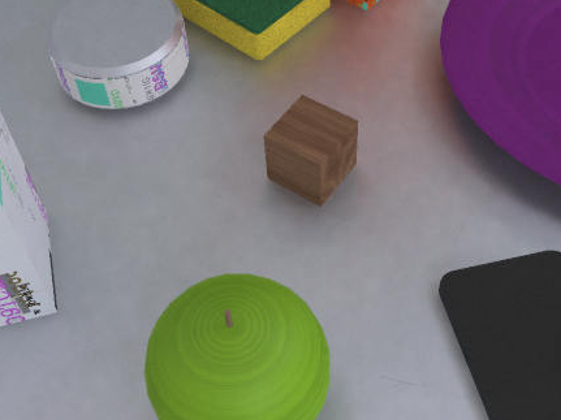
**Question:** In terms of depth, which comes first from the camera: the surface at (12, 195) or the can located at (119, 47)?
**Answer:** surface at (12, 195)

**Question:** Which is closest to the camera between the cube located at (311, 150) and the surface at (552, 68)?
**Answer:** cube located at (311, 150)

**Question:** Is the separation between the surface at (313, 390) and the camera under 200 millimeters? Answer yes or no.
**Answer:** No.

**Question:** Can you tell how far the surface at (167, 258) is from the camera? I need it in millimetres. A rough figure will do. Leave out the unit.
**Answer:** 428

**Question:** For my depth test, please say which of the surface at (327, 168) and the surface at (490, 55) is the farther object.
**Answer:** surface at (490, 55)

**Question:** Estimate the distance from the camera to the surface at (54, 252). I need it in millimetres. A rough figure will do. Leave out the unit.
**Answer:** 433

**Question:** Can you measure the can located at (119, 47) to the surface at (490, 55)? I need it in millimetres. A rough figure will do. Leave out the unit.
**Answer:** 226

